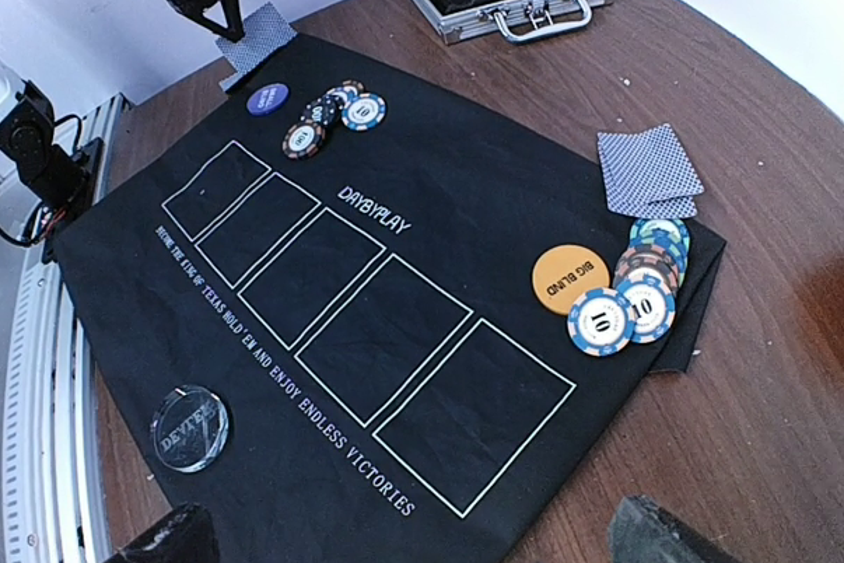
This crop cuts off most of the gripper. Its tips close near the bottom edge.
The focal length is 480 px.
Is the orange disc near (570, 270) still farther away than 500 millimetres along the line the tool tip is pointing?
no
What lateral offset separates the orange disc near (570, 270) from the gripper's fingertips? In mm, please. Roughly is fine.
right by 100
